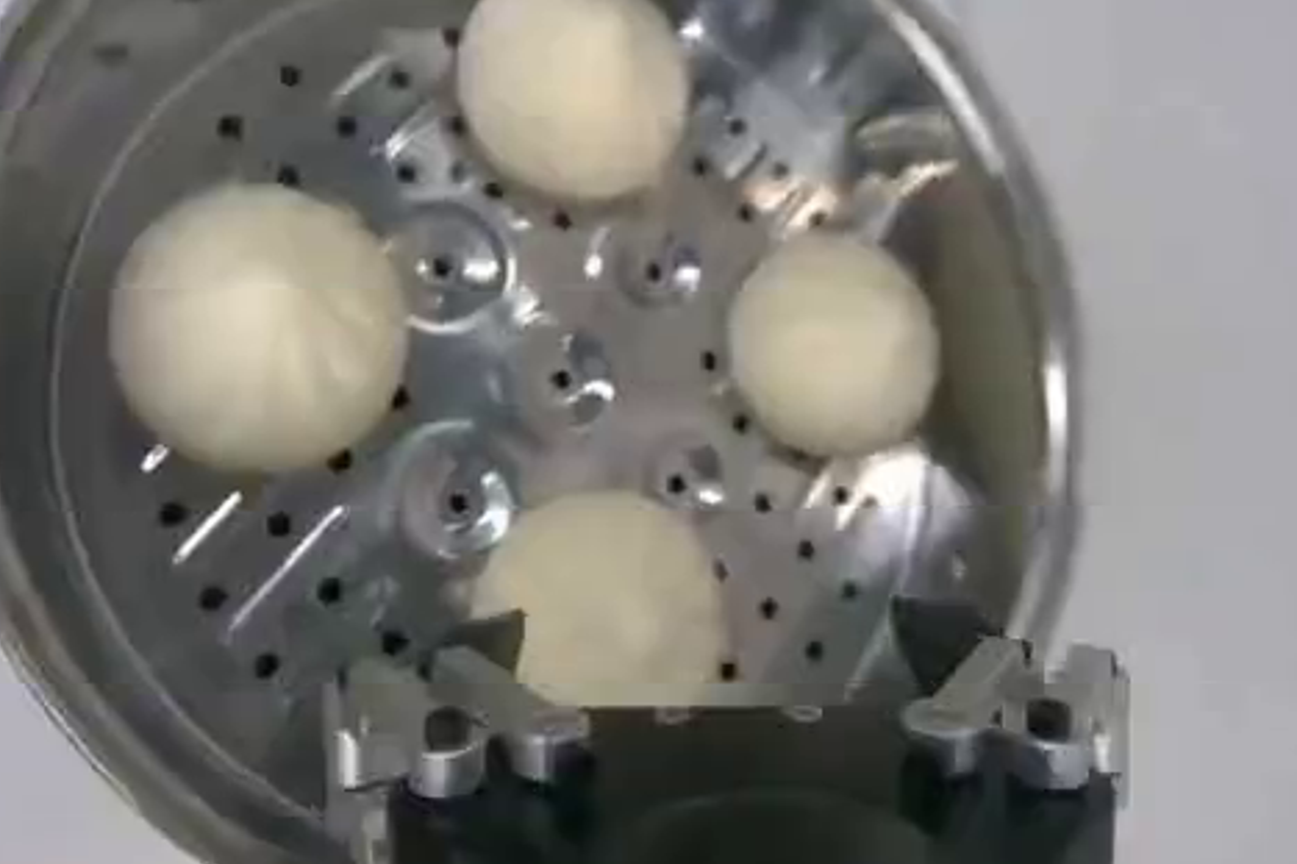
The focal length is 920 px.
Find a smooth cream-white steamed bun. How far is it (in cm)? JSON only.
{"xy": [256, 295], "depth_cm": 21.5}
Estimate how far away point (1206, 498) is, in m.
0.436
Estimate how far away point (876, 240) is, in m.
0.324
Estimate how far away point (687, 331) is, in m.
0.310
